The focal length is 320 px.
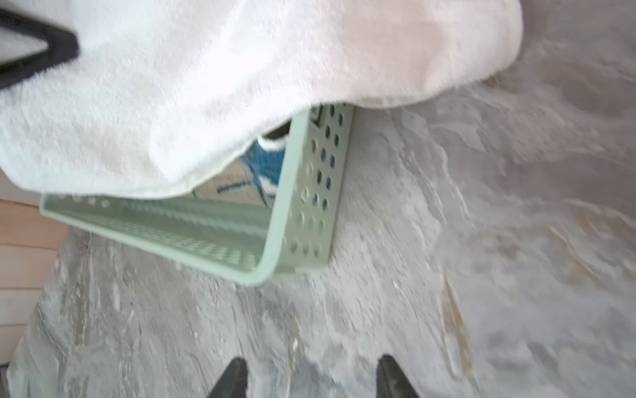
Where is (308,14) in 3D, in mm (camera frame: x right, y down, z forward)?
(-6, -94, 171)

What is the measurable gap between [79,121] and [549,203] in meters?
0.293

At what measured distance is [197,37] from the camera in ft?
0.664

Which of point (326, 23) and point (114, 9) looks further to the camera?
point (114, 9)

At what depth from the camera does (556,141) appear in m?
0.182

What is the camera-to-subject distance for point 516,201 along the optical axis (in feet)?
0.609

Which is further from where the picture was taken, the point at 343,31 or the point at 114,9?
the point at 114,9

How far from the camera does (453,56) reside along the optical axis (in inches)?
7.23

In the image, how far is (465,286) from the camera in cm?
19.0

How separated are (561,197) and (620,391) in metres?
0.087

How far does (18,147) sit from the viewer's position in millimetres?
207

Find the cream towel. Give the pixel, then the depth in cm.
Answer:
[231,184], 27.6 cm

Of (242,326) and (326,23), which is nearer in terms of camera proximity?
(326,23)

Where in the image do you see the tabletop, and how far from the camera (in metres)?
(618, 306), 0.156 metres

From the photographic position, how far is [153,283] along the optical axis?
0.342 meters

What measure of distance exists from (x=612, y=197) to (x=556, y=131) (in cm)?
4.2

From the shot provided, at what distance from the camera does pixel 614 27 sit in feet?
0.585

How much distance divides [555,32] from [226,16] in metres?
0.201

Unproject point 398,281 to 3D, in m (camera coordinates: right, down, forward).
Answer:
(0.052, 0.050, 0.211)
